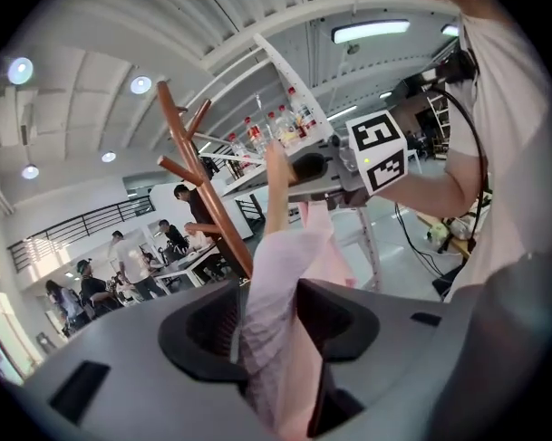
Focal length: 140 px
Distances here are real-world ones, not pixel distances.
- How long would a straight line from pixel (389, 177) to pixel (384, 173) be?
- 1.1 centimeters
- What's the camera depth reading for pixel (213, 130)?
- 73.2 centimeters
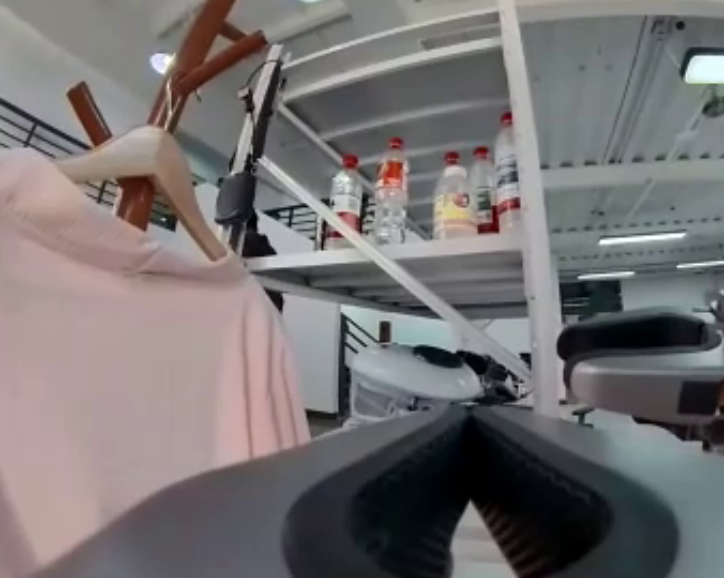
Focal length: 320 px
- How long would a straight line from pixel (174, 178) to pixel (360, 135) be?
- 70.9 centimeters
- What's the camera depth reading for pixel (360, 135)?
- 89.5 centimeters
